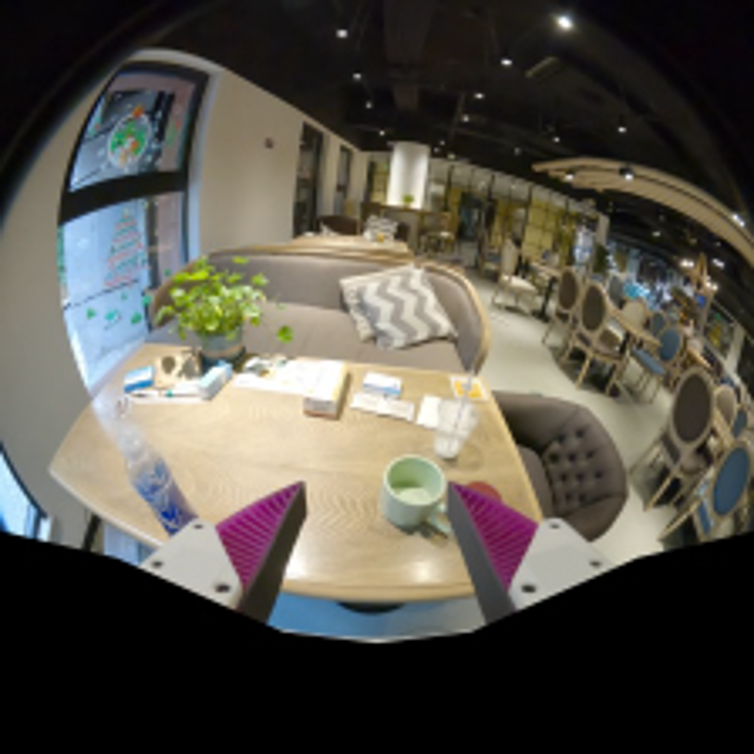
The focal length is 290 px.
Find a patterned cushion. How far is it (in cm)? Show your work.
Pixel: (405, 311)
Edges: (372, 320), (438, 304)
Apparent size = √((438 − 372)² + (320 − 304)²) = 68 px
True size ≈ 35.0 cm
Depth = focal length × true size ÷ apparent size = 290 × 35.0 ÷ 68 = 149.3 cm
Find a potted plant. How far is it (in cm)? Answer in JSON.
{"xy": [207, 301], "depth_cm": 64.2}
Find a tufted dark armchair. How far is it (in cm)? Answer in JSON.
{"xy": [577, 472], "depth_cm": 77.3}
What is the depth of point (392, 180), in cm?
433.5
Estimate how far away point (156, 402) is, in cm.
59.2
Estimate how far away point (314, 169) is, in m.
3.619
